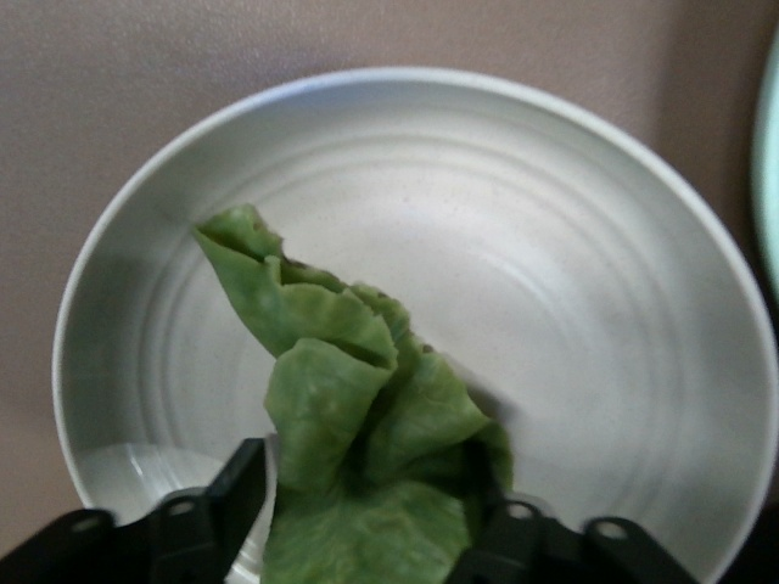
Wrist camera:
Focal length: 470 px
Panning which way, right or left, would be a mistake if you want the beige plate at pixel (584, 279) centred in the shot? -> Left
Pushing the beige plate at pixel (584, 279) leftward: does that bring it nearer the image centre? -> Yes
